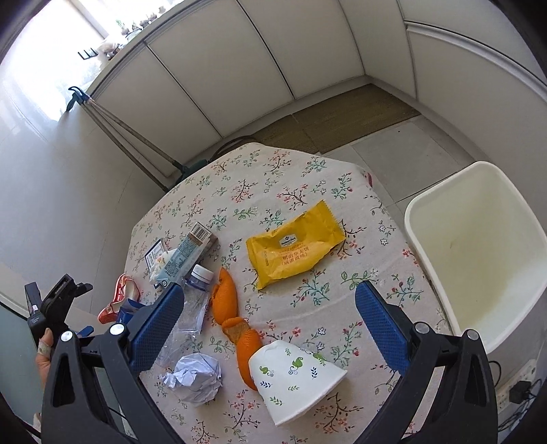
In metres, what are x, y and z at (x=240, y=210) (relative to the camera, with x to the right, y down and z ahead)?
(-0.051, -0.027, 0.372)

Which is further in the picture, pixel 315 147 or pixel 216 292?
pixel 315 147

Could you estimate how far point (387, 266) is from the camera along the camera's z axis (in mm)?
214

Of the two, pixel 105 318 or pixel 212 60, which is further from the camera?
pixel 212 60

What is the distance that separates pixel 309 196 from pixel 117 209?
76.7 cm

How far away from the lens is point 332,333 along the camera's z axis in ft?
0.685

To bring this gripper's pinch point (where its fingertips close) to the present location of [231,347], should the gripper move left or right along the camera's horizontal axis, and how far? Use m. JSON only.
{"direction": "left", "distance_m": 0.053}

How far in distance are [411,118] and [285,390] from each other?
3.086ft

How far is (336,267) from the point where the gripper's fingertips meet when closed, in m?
0.143

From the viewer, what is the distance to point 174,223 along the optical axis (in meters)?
0.442

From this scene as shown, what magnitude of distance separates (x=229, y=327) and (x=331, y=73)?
3.511 ft

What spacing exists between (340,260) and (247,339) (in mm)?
149

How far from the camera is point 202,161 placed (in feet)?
3.063

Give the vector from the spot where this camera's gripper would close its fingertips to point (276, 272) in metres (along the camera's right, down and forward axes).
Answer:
(0.008, 0.023, 0.136)

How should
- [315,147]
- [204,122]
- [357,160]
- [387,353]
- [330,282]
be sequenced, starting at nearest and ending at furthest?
[387,353] → [330,282] → [357,160] → [315,147] → [204,122]

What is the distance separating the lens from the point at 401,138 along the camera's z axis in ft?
1.989

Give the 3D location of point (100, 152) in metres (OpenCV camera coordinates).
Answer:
(-0.737, -0.322, 0.656)

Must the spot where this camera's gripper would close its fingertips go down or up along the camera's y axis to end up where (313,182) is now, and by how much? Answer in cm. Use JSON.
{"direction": "up", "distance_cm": 10.7}

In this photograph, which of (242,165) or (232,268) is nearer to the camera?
(232,268)

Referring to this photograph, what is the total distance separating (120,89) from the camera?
623 mm

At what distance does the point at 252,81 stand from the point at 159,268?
0.853 meters

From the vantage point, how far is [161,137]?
0.888m

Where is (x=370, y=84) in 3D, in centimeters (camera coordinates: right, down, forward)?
(54.0, -75.7, 84.3)

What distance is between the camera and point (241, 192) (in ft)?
1.302

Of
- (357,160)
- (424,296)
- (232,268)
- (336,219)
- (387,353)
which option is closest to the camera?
(387,353)

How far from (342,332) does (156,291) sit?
358 millimetres

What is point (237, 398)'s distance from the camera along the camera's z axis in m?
0.206
